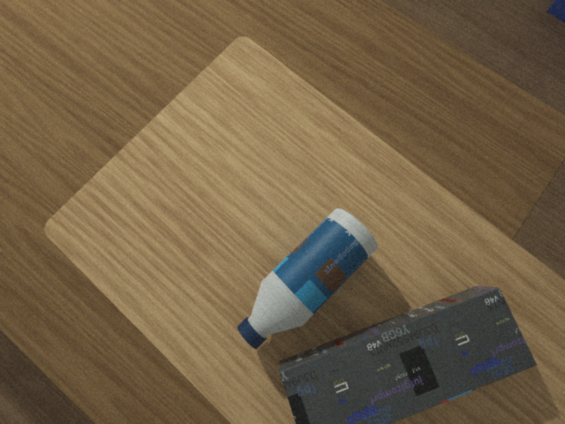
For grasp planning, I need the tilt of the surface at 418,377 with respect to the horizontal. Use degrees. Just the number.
0

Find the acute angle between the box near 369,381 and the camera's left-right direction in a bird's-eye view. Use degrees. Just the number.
20

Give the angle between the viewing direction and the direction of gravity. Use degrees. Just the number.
12

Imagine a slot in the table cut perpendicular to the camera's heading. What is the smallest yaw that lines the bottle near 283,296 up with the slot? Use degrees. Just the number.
44

